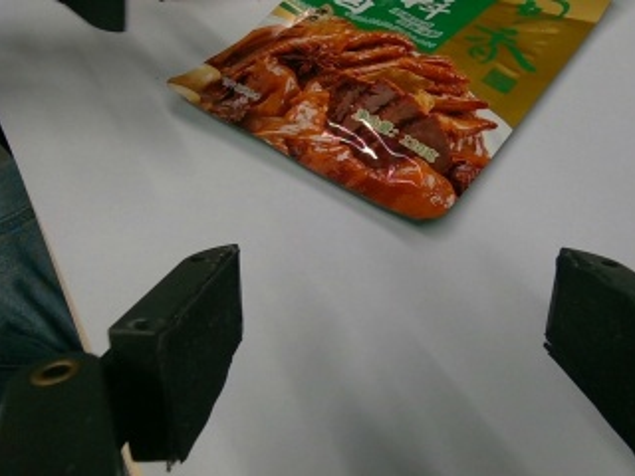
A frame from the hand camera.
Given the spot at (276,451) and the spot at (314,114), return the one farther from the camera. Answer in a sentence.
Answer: Out of the spot at (276,451) and the spot at (314,114), the one further from the camera is the spot at (314,114).
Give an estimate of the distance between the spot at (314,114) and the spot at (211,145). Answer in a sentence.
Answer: The distance from the spot at (314,114) to the spot at (211,145) is 5.3 cm.
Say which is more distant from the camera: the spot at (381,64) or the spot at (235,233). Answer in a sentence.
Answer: In this photo, of the spot at (381,64) and the spot at (235,233), the more distant one is the spot at (381,64).
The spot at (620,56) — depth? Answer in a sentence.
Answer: The spot at (620,56) is at a depth of 20.8 cm.
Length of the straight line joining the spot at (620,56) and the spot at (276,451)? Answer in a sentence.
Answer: The actual distance between the spot at (620,56) and the spot at (276,451) is close to 24.3 cm.
